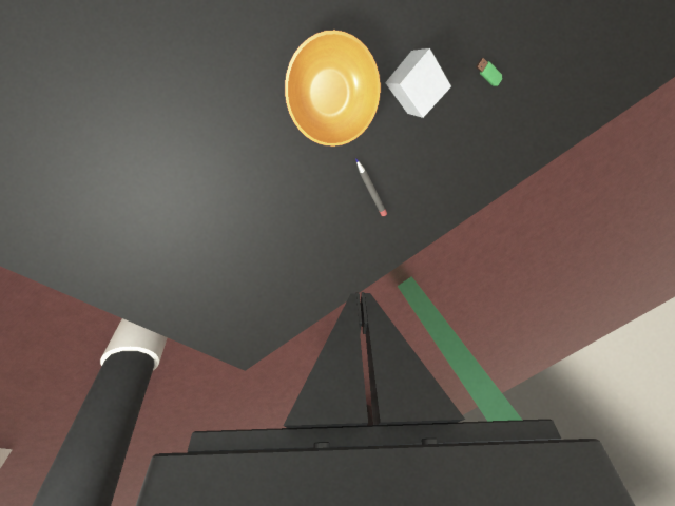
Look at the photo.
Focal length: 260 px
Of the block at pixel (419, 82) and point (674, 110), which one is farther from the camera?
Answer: Point (674, 110) is further away.
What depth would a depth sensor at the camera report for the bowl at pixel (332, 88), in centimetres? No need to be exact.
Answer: 33 centimetres from the camera.
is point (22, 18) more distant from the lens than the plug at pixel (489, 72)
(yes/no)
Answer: no
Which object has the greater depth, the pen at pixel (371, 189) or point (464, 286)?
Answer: Point (464, 286) is farther.
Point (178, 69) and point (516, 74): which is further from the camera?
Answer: It would be point (516, 74).
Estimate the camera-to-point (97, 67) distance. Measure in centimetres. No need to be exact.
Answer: Around 27 centimetres.
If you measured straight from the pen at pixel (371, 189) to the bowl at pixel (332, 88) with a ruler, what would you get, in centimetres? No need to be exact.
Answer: I get 15 centimetres.
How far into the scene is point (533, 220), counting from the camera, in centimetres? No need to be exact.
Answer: That's 178 centimetres.
